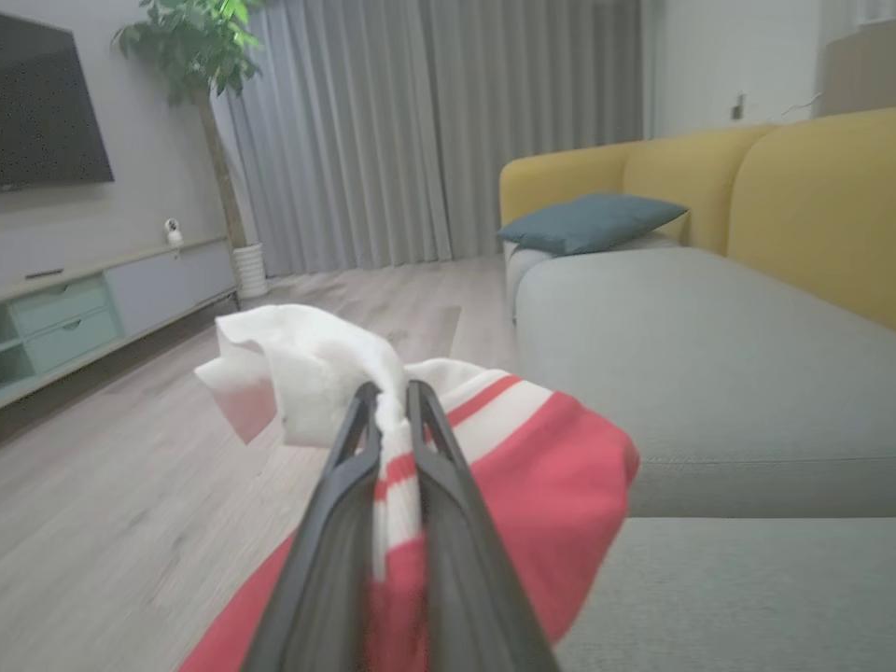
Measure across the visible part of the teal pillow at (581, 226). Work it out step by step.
Physical size ~ 51.2 cm
Edge pixels: (519, 245), (666, 201)
Apparent size = sqrt((666 - 519)**2 + (245 - 201)**2) = 153 px
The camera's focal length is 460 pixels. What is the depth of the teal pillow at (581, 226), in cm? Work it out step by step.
Depth = focal length * physical size / apparent size = 460 * 51.2 / 153 = 153.9 cm
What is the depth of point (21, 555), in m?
1.006
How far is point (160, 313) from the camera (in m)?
2.319
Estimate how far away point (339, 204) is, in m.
3.761
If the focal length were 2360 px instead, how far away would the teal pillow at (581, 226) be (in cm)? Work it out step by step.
Depth = focal length * physical size / apparent size = 2360 * 51.2 / 153 = 789.8 cm
